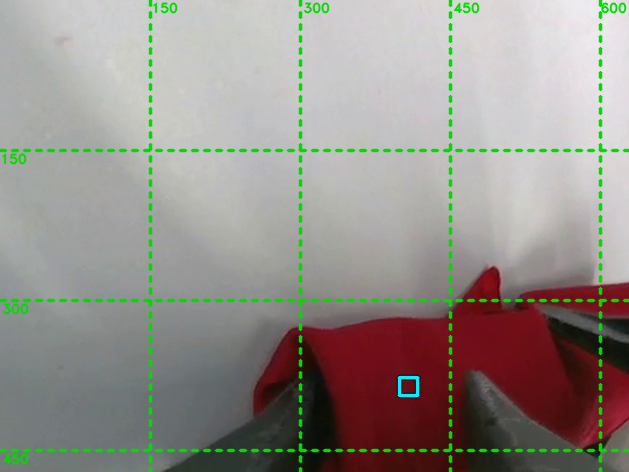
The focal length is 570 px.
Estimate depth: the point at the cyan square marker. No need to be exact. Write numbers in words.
Sixteen centimetres
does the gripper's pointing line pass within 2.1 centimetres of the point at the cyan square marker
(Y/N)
Y
